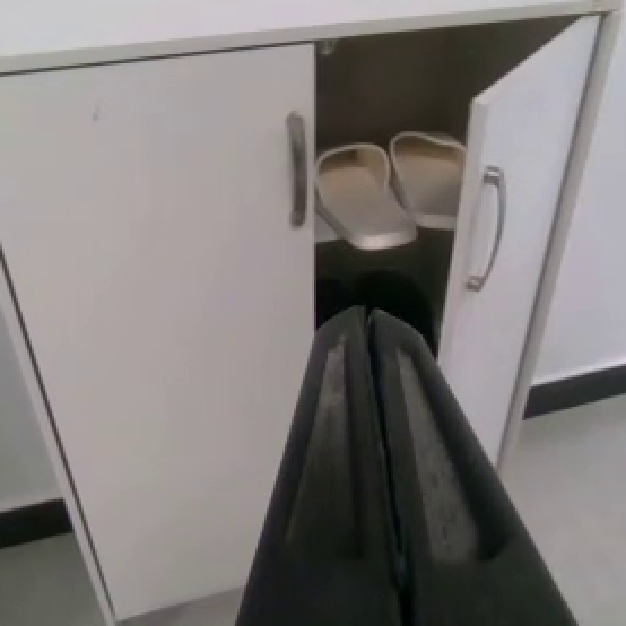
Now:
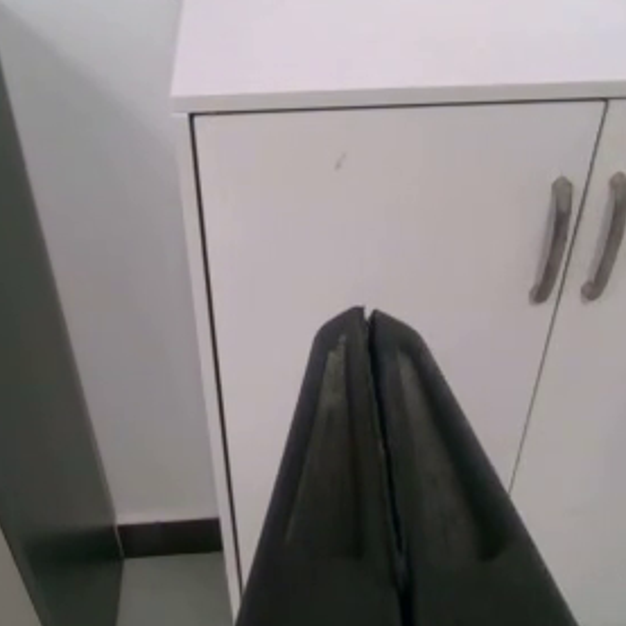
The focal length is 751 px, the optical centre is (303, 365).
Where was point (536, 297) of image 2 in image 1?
[295, 221]
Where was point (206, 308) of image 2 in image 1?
out of view
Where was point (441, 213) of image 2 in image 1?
[196, 154]
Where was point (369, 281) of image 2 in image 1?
[145, 222]
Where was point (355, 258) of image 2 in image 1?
[128, 202]
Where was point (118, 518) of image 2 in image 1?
out of view
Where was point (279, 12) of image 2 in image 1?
out of view
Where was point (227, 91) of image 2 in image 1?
out of view
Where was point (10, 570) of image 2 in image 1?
out of view
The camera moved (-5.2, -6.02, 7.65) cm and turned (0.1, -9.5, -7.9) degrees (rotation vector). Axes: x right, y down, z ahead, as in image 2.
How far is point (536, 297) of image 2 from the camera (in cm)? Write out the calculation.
In image 1: (295, 221)
Lens distortion: small
Corrected for the turn = (295, 221) rotated by (-0.1, 9.5, 7.9) degrees = (440, 229)
Disparity in x = 440 - 536 = -96 px
Pixels from centre = 440 - 303 = 137 px
Depth = (focal length · move right - pixels from centre · move ahead) / disparity = (751 · (-5.2) - 137 · 7.65) / (-96) = (-3905.2 - 1048.05) / (-96) = -4953.25 / (-96) = 51.6 cm
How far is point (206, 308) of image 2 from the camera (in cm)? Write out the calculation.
In image 1: out of view, so can't triangulate
Depth ≈ 49.7 cm
